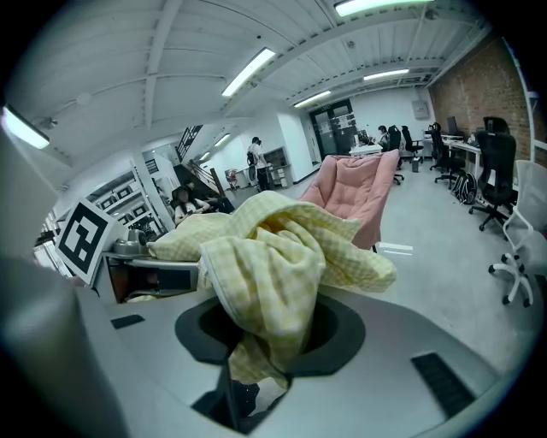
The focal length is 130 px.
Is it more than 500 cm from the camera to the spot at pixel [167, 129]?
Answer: no
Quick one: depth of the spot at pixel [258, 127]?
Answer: approx. 391 cm
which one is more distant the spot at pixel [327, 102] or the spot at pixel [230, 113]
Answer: the spot at pixel [327, 102]
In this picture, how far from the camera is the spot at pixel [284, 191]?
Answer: approx. 387 cm
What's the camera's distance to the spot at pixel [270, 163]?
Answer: approx. 417 cm
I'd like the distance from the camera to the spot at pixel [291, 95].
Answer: approx. 324 cm
